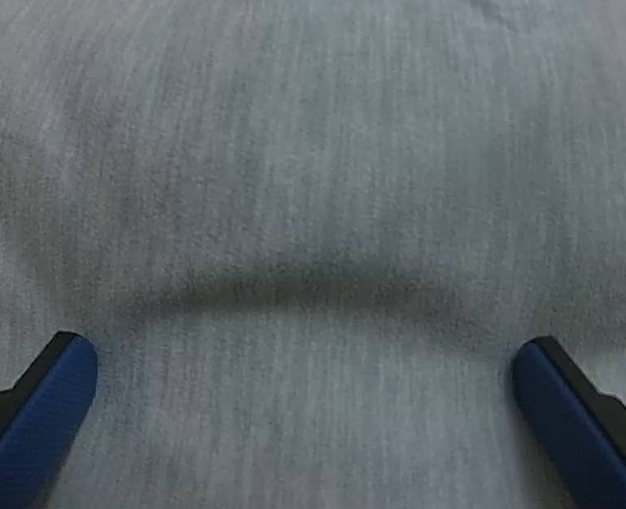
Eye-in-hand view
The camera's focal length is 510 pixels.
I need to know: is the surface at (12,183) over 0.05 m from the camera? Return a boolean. True
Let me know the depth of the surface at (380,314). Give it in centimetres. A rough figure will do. 10 cm
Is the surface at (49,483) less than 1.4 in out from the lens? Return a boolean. False
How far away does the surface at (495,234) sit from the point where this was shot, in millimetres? 98 mm
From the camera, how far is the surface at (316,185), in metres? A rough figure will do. 0.10 m
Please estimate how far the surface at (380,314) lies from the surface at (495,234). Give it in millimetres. 29 mm
